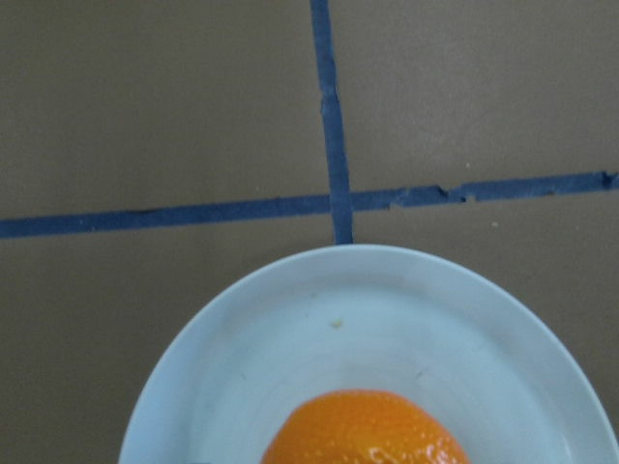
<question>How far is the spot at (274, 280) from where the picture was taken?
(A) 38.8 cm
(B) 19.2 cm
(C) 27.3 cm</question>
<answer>B</answer>
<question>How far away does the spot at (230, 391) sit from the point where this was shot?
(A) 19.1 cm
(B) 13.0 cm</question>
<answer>A</answer>
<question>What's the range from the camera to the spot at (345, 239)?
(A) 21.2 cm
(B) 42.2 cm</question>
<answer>A</answer>
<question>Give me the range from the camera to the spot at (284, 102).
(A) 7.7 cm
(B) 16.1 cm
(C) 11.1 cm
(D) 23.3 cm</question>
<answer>D</answer>
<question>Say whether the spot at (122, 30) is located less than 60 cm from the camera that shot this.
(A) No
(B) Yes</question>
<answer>B</answer>
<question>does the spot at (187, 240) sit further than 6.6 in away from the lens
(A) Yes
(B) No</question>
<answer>A</answer>
